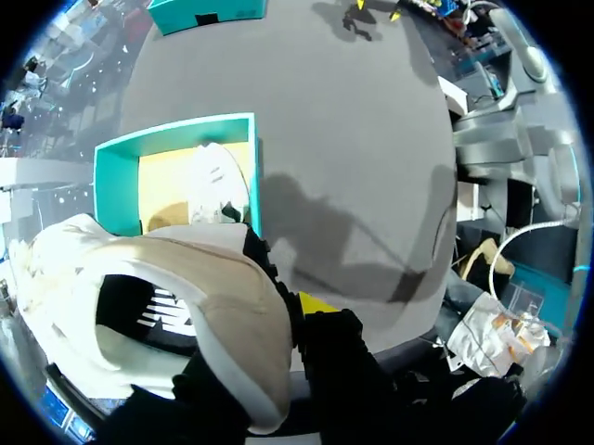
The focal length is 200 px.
Q1. What's the depth of the surface at (278, 268) in this frame? Report lengths in centimetres. A rough figure will do. Number only.
A1. 42

Q2. What's the depth of the surface at (262, 194) in this frame? Report lengths in centimetres. A rough figure will do. Number only.
A2. 39

Q3. What's the depth of the surface at (321, 278) in this frame? Report lengths in centimetres. A rough figure will do. Number only.
A3. 44

Q4. What's the depth of the surface at (256, 84) in this frame? Report lengths in centimetres. A rough figure will do. Number only.
A4. 35

Q5. What's the depth of the surface at (335, 133) in this frame? Report lengths in centimetres. A rough figure will do. Number only.
A5. 39

Q6. What's the depth of the surface at (446, 176) in this frame? Report lengths in centimetres. A rough figure will do. Number only.
A6. 45

Q7. Can you estimate how far the surface at (190, 95) is from the surface at (278, 268)? Report lengths in centimetres. A rough figure will do. Number only.
A7. 44

